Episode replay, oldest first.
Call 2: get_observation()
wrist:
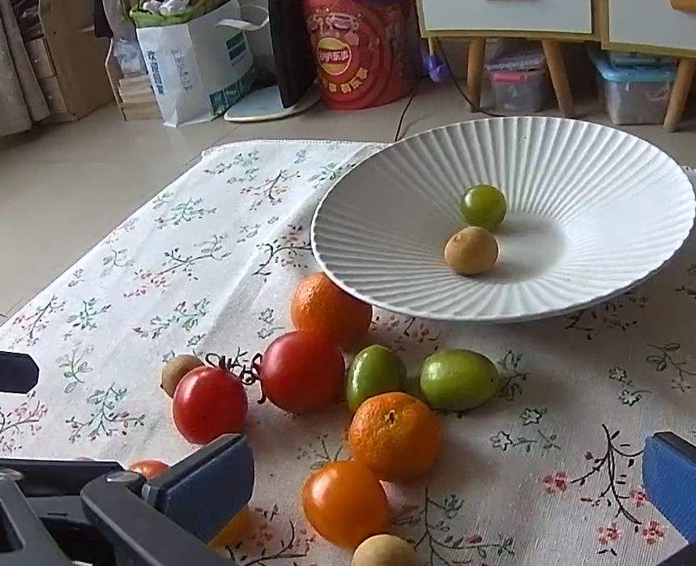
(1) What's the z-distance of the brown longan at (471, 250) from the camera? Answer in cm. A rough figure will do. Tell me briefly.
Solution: 31cm from the camera.
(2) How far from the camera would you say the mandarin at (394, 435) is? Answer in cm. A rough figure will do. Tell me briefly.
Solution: 22cm.
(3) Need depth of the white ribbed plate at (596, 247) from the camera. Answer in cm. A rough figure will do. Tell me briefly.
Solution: 30cm or so.
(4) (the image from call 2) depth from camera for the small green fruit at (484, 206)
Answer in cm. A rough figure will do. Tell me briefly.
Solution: Looks like 34cm.
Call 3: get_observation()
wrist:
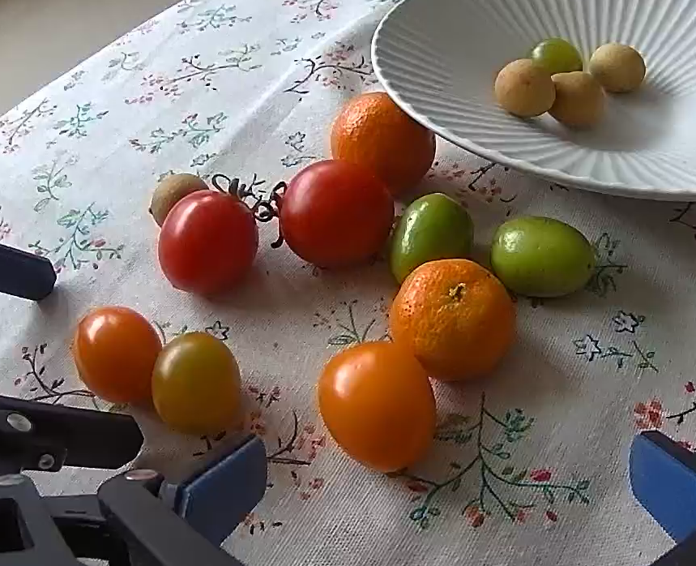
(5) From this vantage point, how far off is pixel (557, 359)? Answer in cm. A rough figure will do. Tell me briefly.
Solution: Around 18cm.
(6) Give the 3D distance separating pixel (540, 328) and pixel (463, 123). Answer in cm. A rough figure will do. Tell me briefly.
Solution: Straight line: 8cm.
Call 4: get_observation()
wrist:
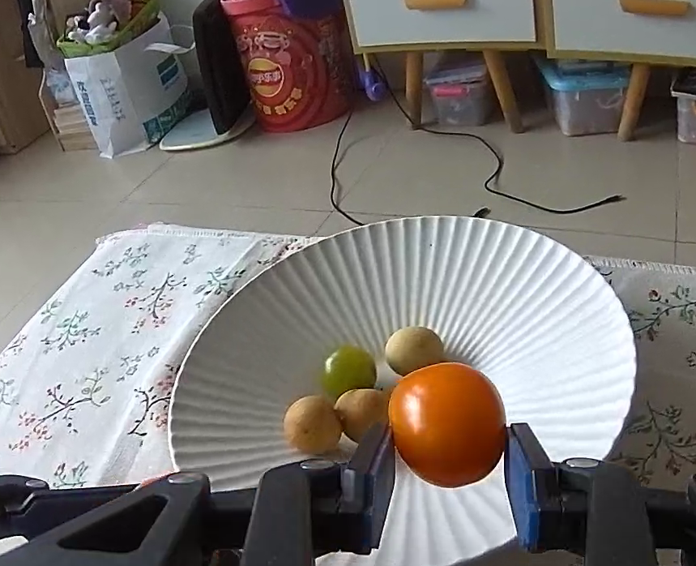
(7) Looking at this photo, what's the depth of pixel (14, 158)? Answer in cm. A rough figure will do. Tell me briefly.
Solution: 190cm.
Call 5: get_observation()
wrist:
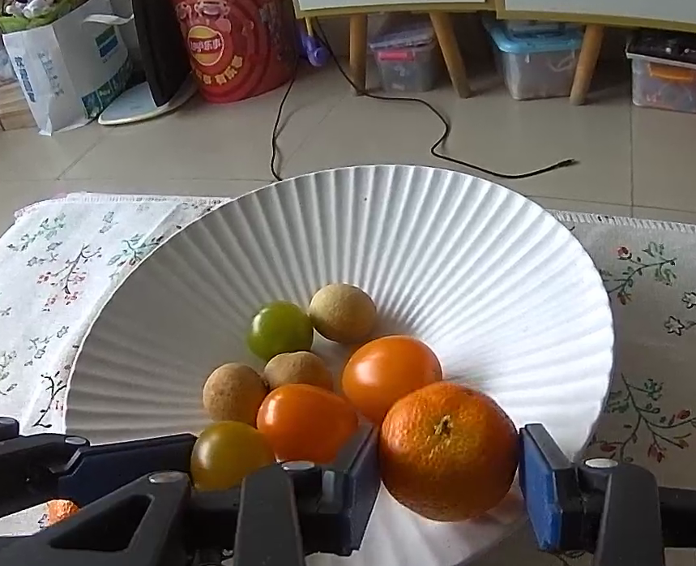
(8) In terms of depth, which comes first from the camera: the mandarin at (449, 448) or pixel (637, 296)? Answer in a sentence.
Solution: Pretty sure it's the mandarin at (449, 448).
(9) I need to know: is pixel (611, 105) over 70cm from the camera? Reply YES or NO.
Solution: YES
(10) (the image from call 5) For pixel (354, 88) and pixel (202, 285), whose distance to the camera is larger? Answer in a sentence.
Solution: I'd go with pixel (354, 88).
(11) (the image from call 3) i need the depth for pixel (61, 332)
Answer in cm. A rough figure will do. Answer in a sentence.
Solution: I'd estimate 22cm.
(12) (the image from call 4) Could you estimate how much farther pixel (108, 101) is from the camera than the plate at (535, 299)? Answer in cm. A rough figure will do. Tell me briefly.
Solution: Something like 118cm.
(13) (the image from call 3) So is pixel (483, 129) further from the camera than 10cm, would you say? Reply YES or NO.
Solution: YES
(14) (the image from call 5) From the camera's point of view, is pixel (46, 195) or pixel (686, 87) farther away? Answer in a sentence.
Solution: Pixel (46, 195) is further away.
